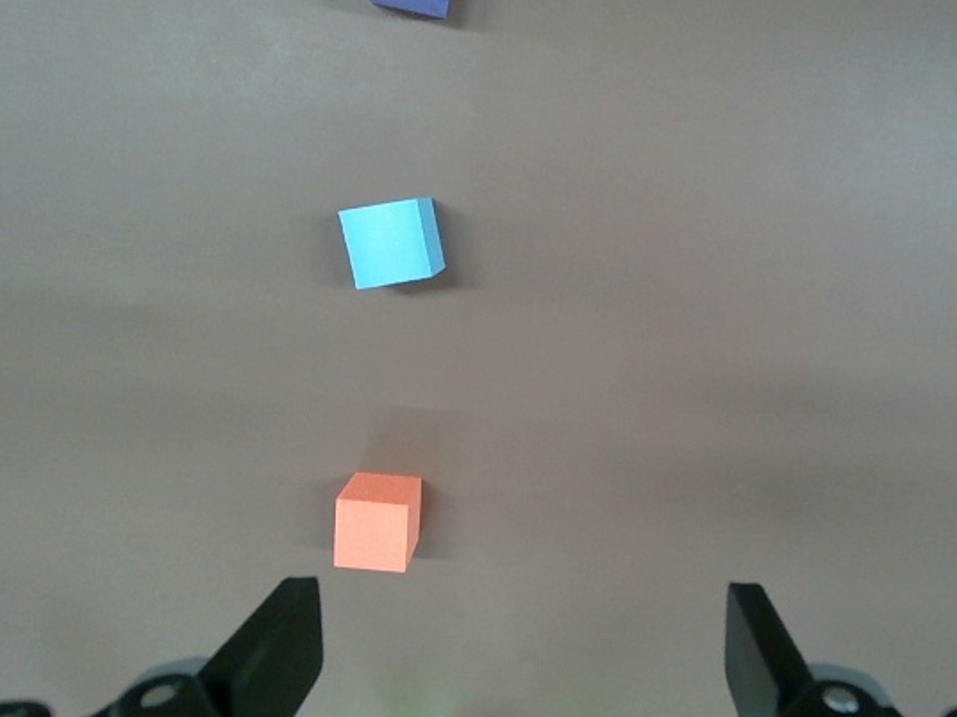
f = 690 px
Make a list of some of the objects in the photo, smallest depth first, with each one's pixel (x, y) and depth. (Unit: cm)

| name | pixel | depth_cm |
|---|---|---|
| light blue cube | [386, 243] | 51.9 |
| orange cube | [377, 516] | 57.6 |

